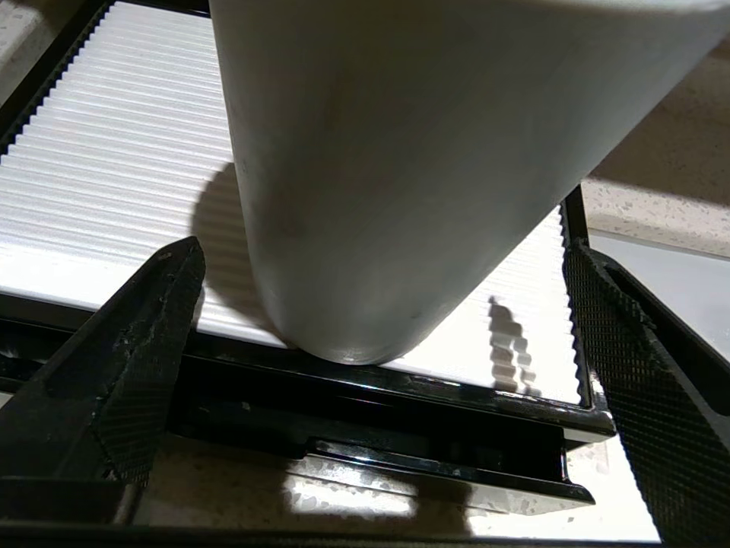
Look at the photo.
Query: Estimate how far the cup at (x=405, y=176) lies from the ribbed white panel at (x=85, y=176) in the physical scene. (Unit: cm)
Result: 13.4 cm
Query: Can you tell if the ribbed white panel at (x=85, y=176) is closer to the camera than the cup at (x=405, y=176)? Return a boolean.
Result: false
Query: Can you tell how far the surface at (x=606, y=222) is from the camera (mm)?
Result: 290 mm
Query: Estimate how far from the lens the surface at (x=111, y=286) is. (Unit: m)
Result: 0.139 m
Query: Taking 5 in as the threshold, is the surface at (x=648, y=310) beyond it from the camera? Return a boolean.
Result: false
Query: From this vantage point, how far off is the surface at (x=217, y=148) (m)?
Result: 0.174 m
